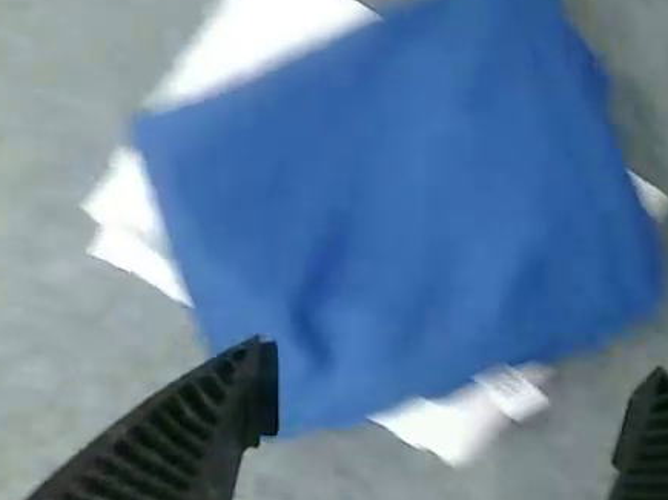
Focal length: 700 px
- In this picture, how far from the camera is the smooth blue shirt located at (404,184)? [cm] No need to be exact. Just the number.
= 25
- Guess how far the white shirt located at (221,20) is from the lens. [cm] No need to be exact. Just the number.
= 29
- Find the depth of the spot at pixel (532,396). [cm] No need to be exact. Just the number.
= 28
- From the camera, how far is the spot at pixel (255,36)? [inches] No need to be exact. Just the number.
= 11
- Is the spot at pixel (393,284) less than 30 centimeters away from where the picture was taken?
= Yes
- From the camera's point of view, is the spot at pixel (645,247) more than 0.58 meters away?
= No
